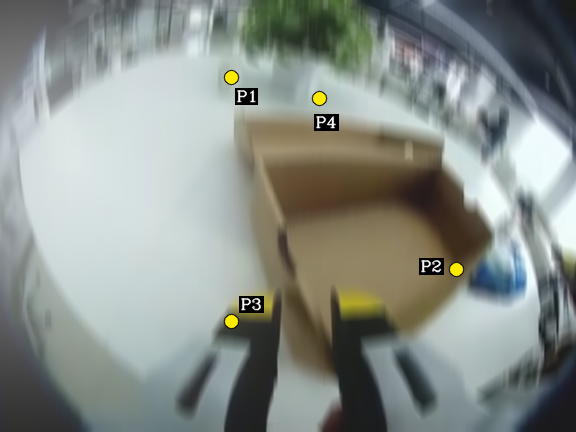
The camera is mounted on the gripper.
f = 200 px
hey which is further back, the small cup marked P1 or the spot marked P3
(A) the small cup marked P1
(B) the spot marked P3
(A) the small cup marked P1
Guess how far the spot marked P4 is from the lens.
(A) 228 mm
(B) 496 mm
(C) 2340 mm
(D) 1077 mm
(B) 496 mm
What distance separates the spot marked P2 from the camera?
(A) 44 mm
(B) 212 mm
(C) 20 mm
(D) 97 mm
(B) 212 mm
